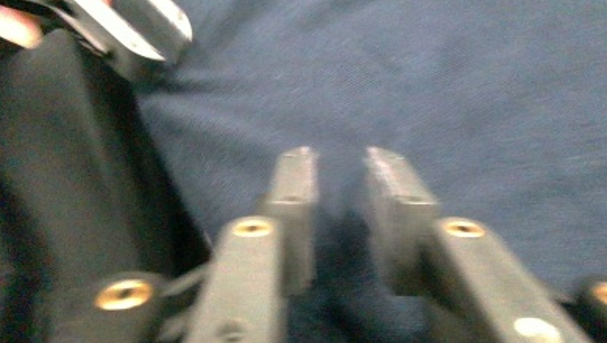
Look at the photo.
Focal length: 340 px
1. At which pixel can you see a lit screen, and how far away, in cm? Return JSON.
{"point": null, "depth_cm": null}
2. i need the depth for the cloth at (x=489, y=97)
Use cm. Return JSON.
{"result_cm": 18}
